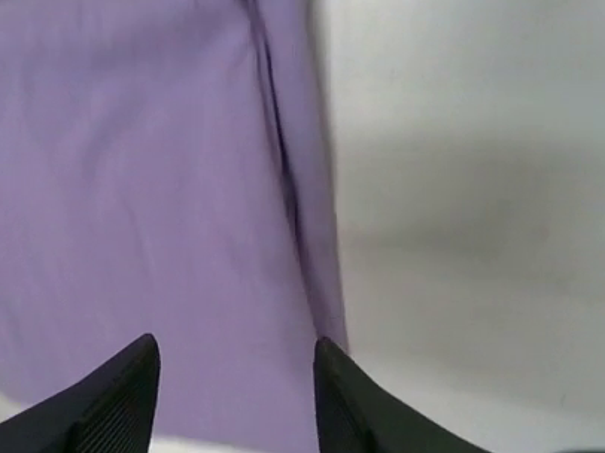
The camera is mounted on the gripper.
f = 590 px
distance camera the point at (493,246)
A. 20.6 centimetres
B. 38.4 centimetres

A

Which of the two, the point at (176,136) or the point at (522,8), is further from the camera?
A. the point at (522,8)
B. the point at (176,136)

B

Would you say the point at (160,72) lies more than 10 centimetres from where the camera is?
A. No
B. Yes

B

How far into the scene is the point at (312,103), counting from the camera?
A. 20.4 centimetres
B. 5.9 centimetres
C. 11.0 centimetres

A

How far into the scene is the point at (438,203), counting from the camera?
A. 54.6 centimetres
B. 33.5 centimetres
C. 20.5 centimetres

C

